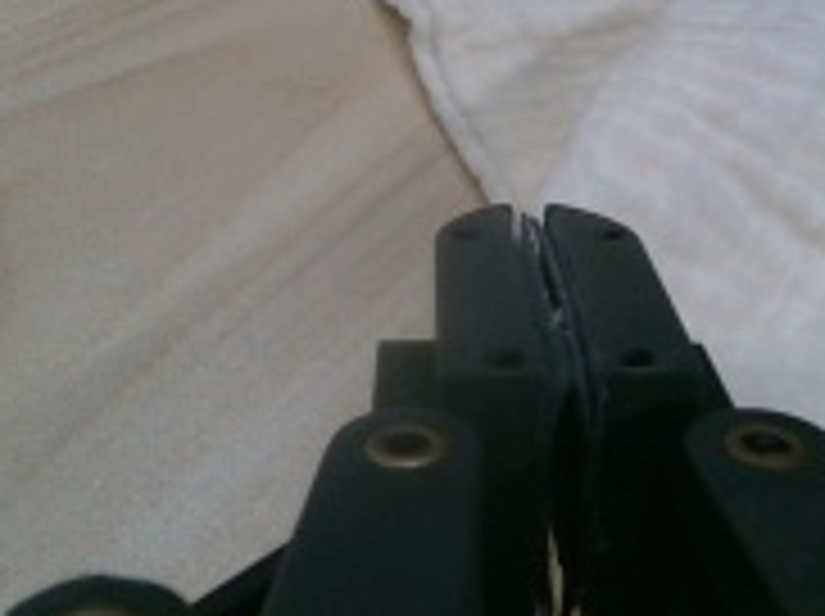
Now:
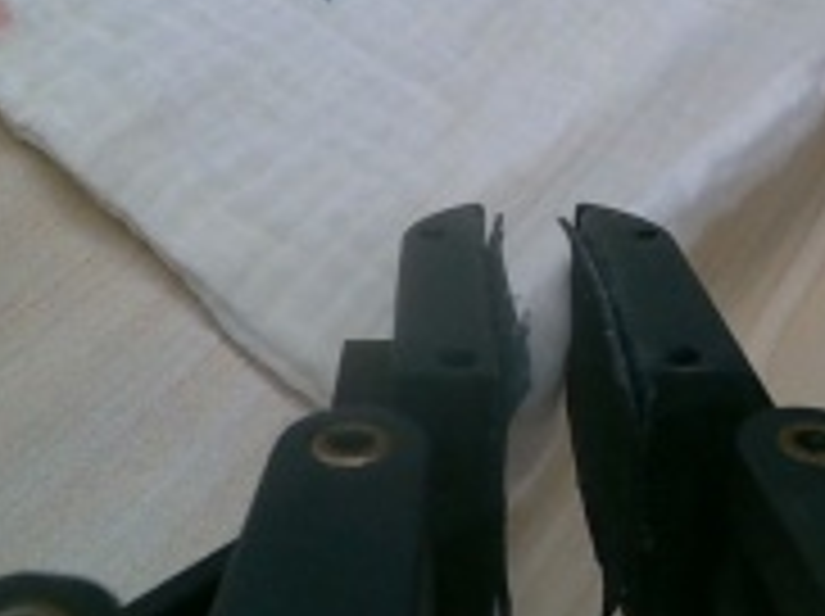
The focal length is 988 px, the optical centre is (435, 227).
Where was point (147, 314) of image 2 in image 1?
hidden
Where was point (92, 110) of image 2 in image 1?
hidden
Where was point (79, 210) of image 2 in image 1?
hidden
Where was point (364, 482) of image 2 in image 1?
on the gripper
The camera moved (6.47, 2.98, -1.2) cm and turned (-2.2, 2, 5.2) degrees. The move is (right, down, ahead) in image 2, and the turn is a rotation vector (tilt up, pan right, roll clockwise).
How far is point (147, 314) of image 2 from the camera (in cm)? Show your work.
In image 1: hidden, so can't triangulate
Depth ≈ 14.0 cm
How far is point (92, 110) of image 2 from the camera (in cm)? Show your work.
In image 1: hidden, so can't triangulate
Depth ≈ 15.6 cm
